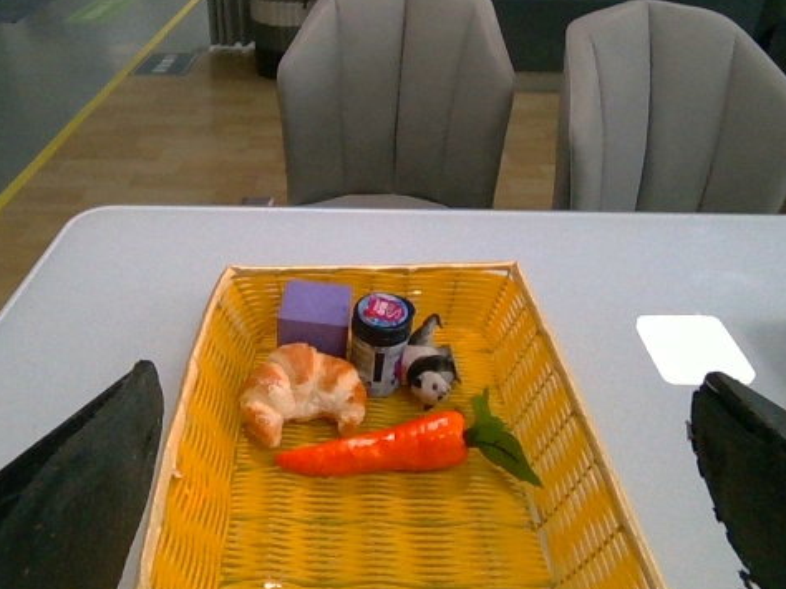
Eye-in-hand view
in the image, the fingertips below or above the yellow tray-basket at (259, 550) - above
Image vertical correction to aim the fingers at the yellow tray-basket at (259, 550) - down
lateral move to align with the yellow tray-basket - 7 centimetres to the left
